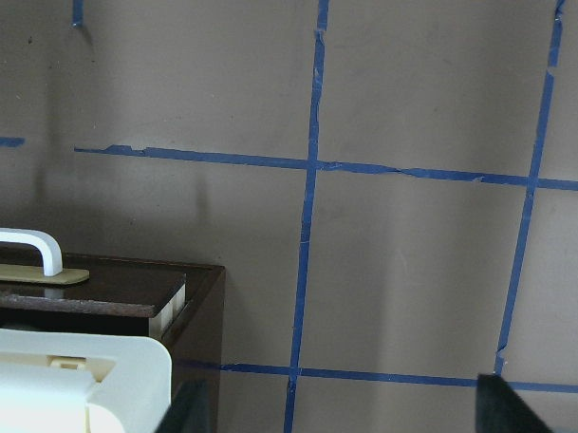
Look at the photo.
What's the sideways correction so the jaws line up with the handle? Answer in inches.
8.8 in to the left

The handle — how far ahead of the fingertips along the approach axis? Answer in inches.
7.8 in

Vertical misalignment, gripper frame, to the handle: how much and which way? Answer in inches.
1.0 in up

